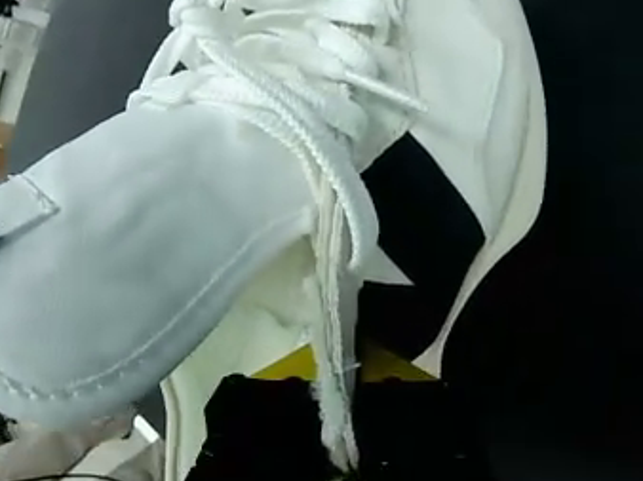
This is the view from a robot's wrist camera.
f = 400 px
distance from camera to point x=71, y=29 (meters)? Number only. 0.391
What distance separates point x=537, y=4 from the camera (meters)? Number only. 0.167
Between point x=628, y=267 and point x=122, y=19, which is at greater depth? point x=122, y=19
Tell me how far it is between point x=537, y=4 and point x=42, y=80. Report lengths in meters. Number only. 0.576
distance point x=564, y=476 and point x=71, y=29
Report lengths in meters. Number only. 0.650
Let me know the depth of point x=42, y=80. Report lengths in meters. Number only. 0.427
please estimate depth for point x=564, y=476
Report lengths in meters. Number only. 0.174
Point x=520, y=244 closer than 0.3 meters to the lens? yes
